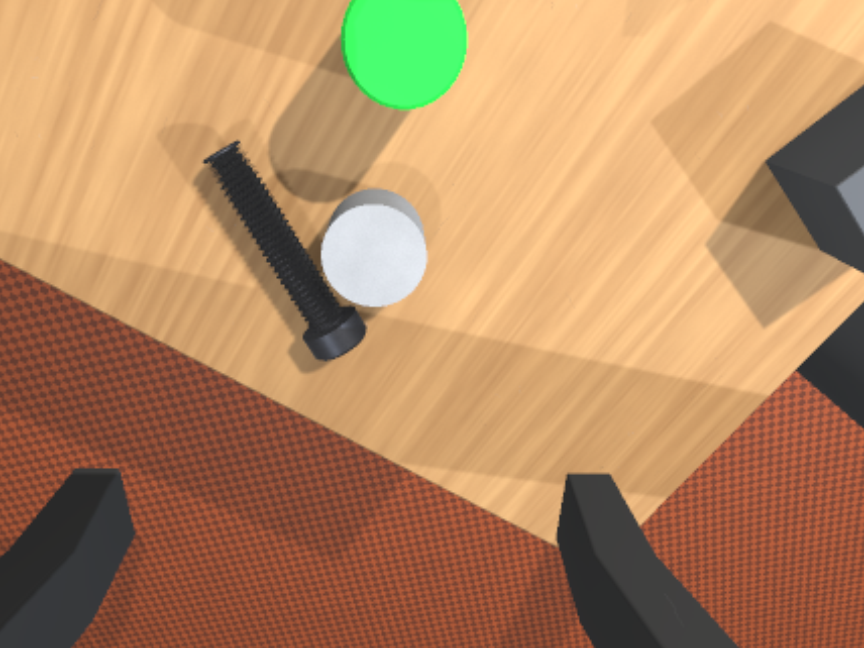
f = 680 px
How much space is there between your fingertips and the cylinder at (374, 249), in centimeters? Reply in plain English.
Measured at the fingertips, my distance to the cylinder at (374, 249) is 19.1 centimeters.
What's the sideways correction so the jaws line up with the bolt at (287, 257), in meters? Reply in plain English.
Relative to the jaws, the side-to-side position of the bolt at (287, 257) is 0.043 meters left.
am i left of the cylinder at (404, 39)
yes
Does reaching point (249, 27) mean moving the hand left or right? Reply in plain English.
To line up with point (249, 27), the gripper must shift left.
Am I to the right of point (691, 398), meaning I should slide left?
no
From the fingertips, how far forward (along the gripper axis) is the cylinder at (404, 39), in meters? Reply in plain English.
To be level with the cylinder at (404, 39), the gripper must still advance 0.152 meters.
